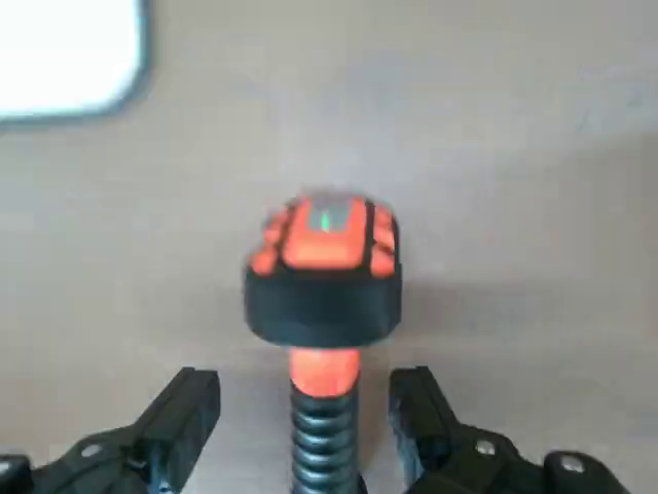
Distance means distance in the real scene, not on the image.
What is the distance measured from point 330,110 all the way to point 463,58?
3.32 inches

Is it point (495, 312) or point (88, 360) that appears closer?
point (495, 312)

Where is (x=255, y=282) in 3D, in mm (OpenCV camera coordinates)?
(-29, 12, 150)

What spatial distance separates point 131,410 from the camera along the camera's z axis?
10.16 inches

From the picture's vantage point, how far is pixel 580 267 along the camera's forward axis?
9.21 inches

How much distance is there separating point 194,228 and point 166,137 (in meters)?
0.060

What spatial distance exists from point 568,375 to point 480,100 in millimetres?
172

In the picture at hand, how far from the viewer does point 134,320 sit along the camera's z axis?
0.255 meters

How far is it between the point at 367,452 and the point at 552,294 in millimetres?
148

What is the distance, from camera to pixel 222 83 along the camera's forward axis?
0.245 metres

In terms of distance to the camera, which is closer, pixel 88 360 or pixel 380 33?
pixel 380 33

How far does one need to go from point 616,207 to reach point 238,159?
22.8cm

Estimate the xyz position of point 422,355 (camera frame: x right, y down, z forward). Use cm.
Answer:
(5.5, 6.4, 24.3)

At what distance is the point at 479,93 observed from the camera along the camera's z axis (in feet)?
0.769

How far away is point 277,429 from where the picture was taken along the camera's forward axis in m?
0.251

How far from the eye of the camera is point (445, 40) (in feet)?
0.770

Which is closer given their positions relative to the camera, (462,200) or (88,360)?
(462,200)

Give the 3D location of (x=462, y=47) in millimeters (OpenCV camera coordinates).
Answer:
(77, -121, 234)

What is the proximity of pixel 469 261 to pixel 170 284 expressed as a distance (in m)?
0.187

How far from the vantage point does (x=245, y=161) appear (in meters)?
0.246

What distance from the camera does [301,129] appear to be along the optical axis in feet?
0.796
